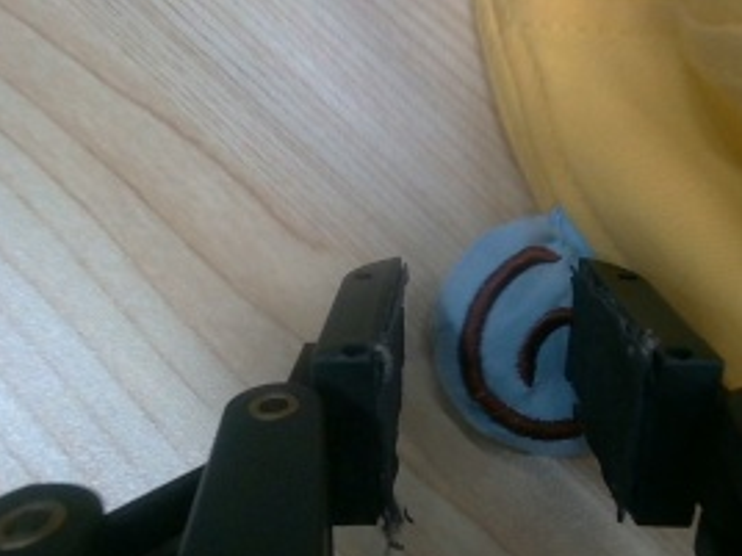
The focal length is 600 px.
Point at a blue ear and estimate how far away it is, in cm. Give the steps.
Pixel: (508, 355)
Opposite edges: (509, 445), (515, 219)
Size in the image = sqrt((515 - 509)^2 + (445 - 219)^2) = 226 px
Real size ≈ 4.5 cm
Depth = focal length * real size / size in the image = 600 * 4.5 / 226 = 11.9 cm
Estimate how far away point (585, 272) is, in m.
0.094
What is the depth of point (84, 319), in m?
0.110
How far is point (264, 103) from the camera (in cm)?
12.3
